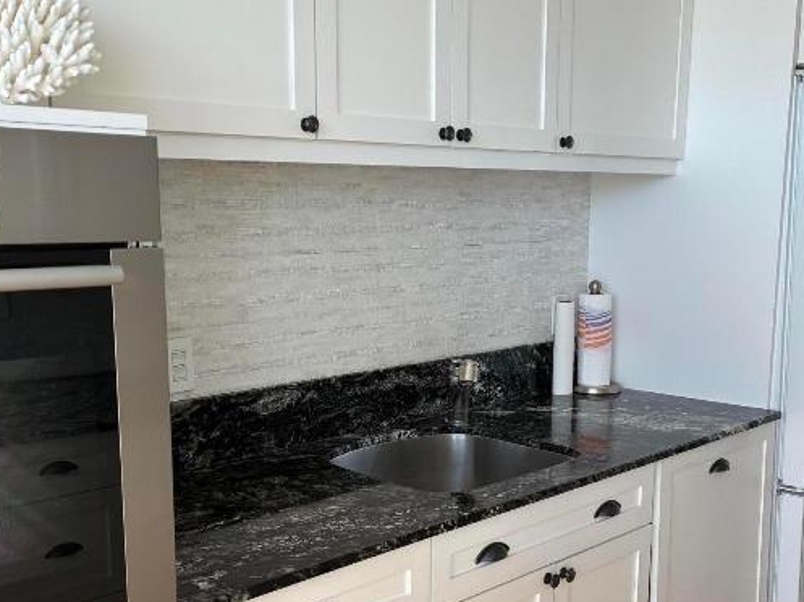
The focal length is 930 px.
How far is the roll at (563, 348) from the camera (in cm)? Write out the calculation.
Edges: (565, 298), (563, 398)
Actual span ≈ 29.9 cm
Span in the image = √((565 − 563)² + (398 − 298)²) = 100 px
Depth = focal length × actual span ÷ span in the image = 930 × 29.9 ÷ 100 = 278.1 cm
